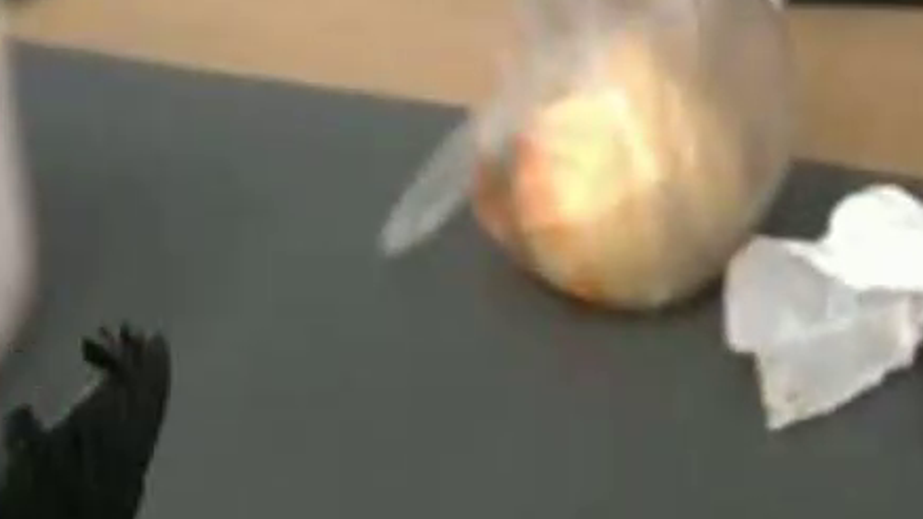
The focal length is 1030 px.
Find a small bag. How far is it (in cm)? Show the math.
Position in the image: (624, 161)
Opposite edges: (517, 52), (763, 211)
Size in pixels = √((763 - 517)² + (211 - 52)²) = 293 px
Physical size ≈ 9.0 cm
Depth = focal length × physical size / size in pixels = 1030 × 9.0 / 293 = 31.6 cm
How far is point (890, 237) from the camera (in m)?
0.287
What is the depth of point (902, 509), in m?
0.249
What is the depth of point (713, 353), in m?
0.301
